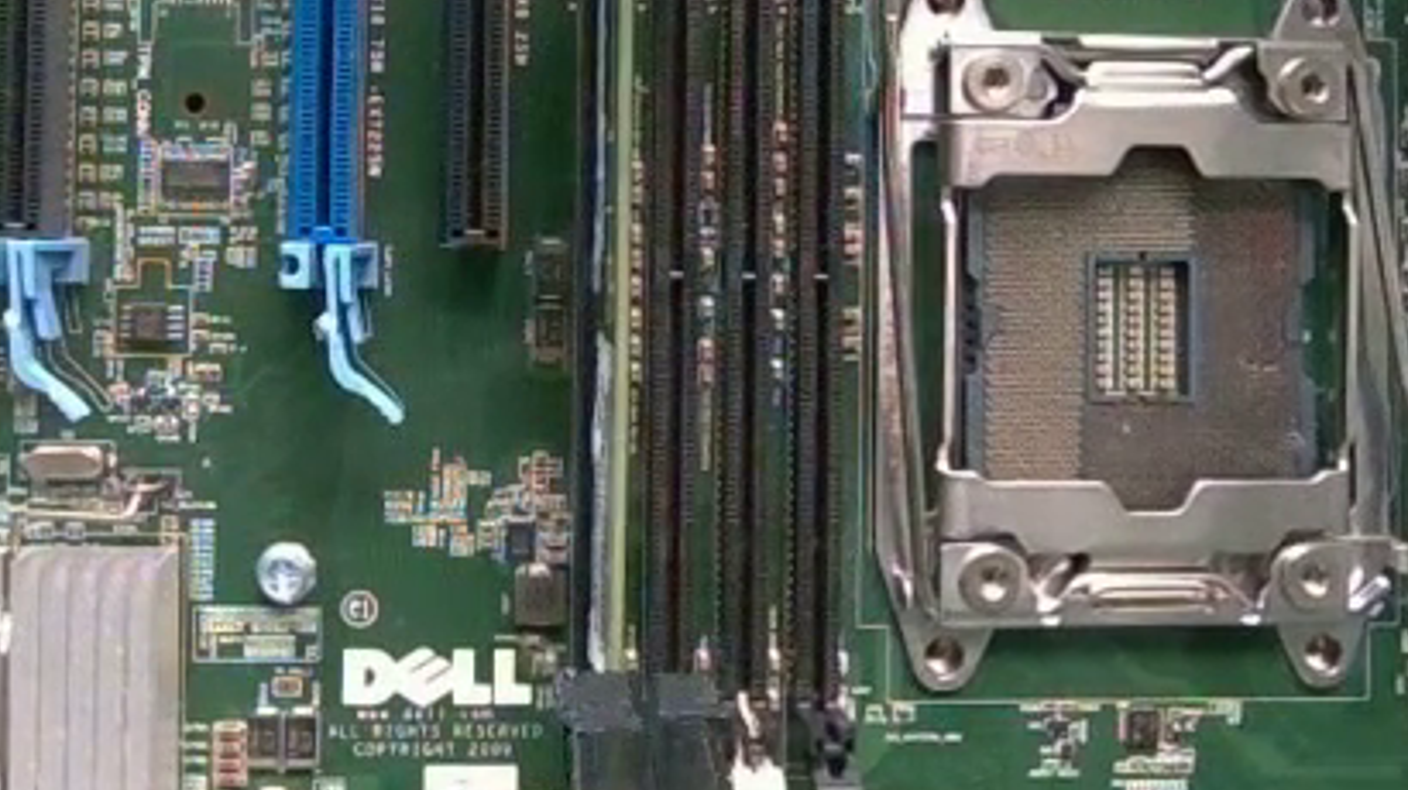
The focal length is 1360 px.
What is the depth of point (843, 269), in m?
0.193
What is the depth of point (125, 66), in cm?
19.2
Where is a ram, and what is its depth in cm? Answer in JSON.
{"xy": [606, 163], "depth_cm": 19.2}
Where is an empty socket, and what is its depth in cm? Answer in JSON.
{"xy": [1141, 303], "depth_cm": 19.5}
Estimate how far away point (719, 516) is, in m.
0.190
